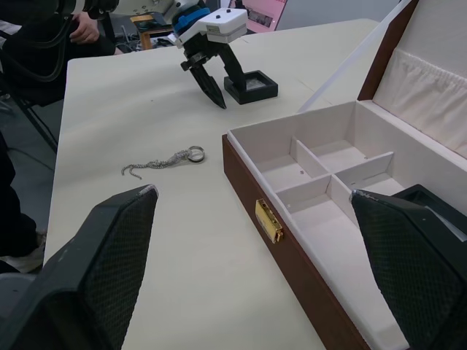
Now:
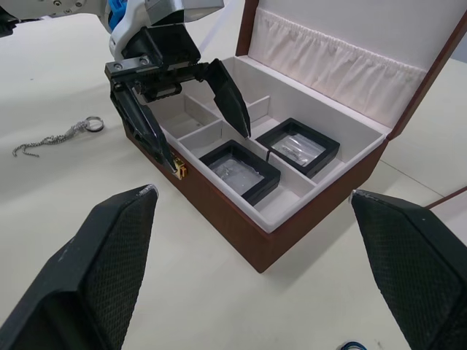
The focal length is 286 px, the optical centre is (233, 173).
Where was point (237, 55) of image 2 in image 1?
[359, 99]
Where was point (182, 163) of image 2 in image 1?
[280, 226]
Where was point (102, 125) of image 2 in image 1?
[203, 156]
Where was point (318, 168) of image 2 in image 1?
hidden
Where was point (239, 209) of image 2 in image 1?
[341, 310]
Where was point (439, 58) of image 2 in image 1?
out of view
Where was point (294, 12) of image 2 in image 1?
[447, 56]
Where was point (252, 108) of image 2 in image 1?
[368, 163]
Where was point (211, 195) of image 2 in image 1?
[306, 275]
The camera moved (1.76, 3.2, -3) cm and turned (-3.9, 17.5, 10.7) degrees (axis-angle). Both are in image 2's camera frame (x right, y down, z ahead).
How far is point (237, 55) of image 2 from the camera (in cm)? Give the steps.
Same point in image 1: (359, 99)
Lens distortion: small
Corrected for the turn = (359, 99) rotated by (3.9, -17.5, -10.7) degrees = (250, 71)
Disparity in y = 71 - 55 = 16 px
Pixels from centre = 71 - 173 = -102 px
Depth = (focal length * move down - pixels from centre * move ahead) / disparity = (286 * 3.2 - (-102) * (-3)) / 16 = (915.2 - 306) / 16 = 609.2 / 16 = 38.1 cm
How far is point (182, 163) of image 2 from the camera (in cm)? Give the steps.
Same point in image 1: (280, 226)
Lens distortion: small
Corrected for the turn = (280, 226) rotated by (3.9, -17.5, -10.7) degrees = (200, 204)
Disparity in y = 204 - 163 = 41 px
Pixels from centre = 204 - 173 = 31 px
Depth = (focal length * move down - pixels from centre * move ahead) / disparity = (286 * 3.2 - 31 * (-3)) / 41 = (915.2 - (-93)) / 41 = 1008.2 / 41 = 24.6 cm
